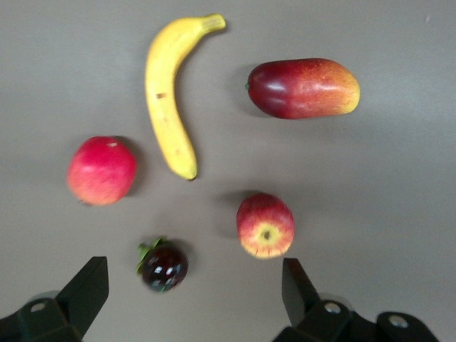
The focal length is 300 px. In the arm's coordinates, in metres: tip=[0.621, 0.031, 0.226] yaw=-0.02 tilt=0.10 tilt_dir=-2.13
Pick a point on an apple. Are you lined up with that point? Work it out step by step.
Apple: at (265, 225)
Going straight down, the gripper lands at: (214, 179)
Gap right in the image: about 0.060 m
Gap up in the image: about -0.038 m
Image right, in the arm's axes = (cos(yaw), sin(yaw)) = (cos(-0.02), sin(-0.02)) = (1.000, -0.020)
Image up, in the arm's axes = (-sin(yaw), cos(yaw)) = (0.020, 1.000)
Move = gap right * image right + gap up * image up = 0.060 * (1.000, -0.020) + (-0.038) * (0.020, 1.000) = (0.059, -0.039) m
Target = tip + move = (0.621, 0.031) + (0.059, -0.039) = (0.680, -0.008) m
Distance to move = sqrt(0.059^2 + (-0.039)^2) = 0.071 m
Lined up (within 0.02 m)? 0.071 >= 0.02, so no
